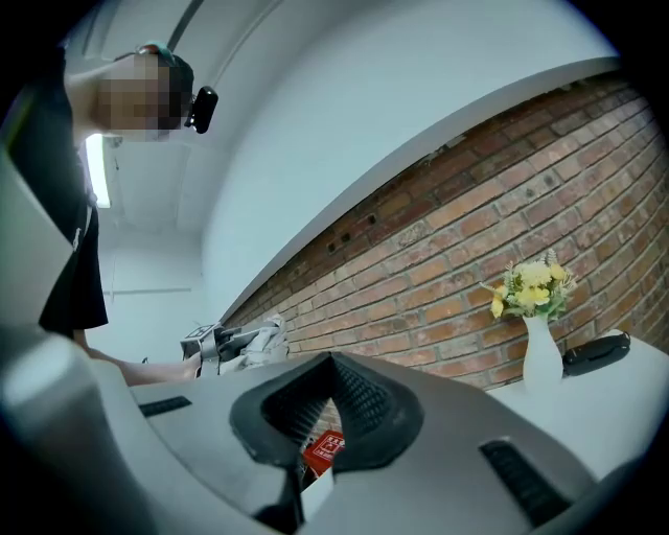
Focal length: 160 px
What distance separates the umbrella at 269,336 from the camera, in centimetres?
24.1 centimetres

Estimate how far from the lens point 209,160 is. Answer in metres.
1.295 metres

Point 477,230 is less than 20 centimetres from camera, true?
No

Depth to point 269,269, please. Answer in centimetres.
73.0 centimetres

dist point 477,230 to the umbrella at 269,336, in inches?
20.6 inches

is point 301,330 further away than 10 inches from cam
Yes

